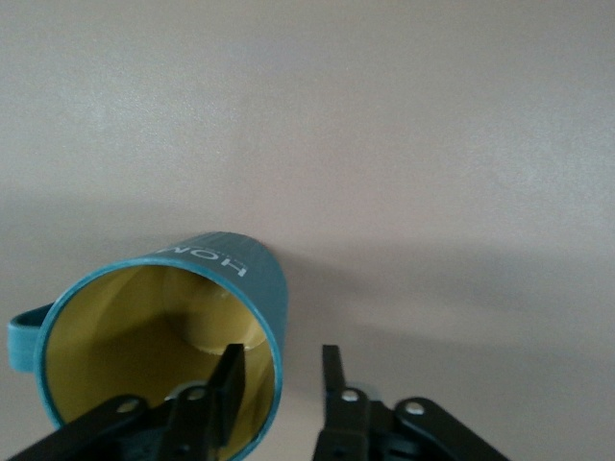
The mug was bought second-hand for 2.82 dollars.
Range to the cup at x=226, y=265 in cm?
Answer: About 13.7 centimeters
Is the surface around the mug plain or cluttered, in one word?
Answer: Plain
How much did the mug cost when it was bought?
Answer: The mug cost 2.82 dollars.
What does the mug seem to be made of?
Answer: It seems to be made of glazed ceramic.
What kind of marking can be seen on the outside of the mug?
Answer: White printed letters
